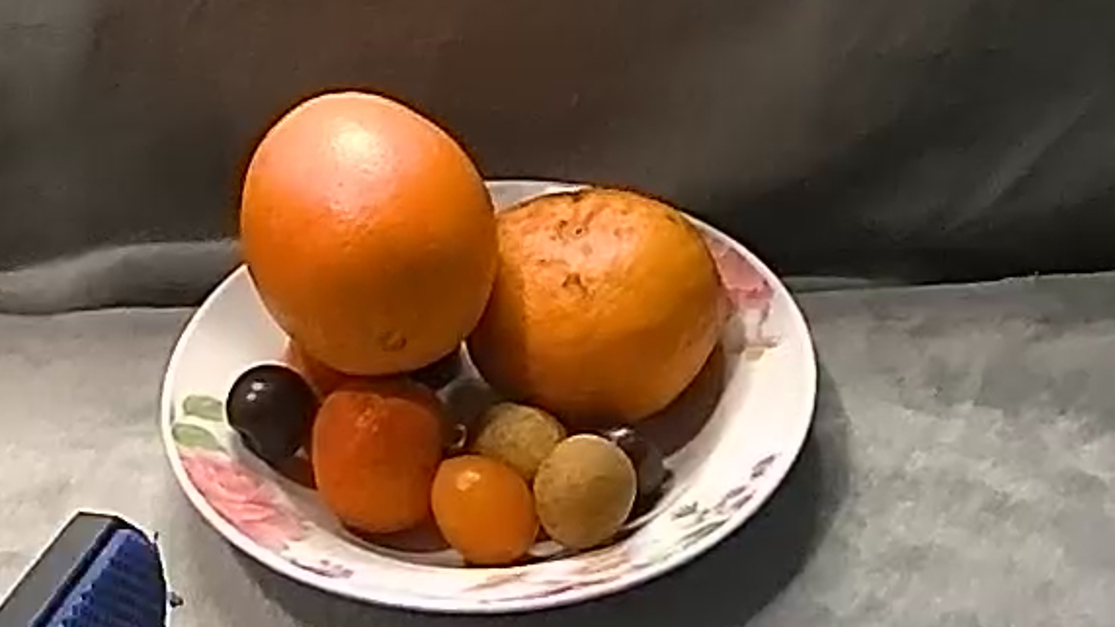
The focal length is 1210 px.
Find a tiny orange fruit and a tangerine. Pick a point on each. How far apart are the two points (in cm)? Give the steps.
Tiny orange fruit: pixel (375, 444), depth ~ 28.4 cm
Tangerine: pixel (366, 215), depth ~ 27.6 cm
Offset in the image plane ~ 5.6 cm
Depth offset = 28.4 - 27.6 = 0.8 cm
Total distance = sqrt(offset in the image plane**2 + depth offset**2) = sqrt(5.6**2 + 0.8**2) = 5.7 cm
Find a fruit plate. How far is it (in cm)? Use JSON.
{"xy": [756, 391], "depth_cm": 32.5}
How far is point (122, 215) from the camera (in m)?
0.389
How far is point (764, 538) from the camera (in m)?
0.306
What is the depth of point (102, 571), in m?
0.096
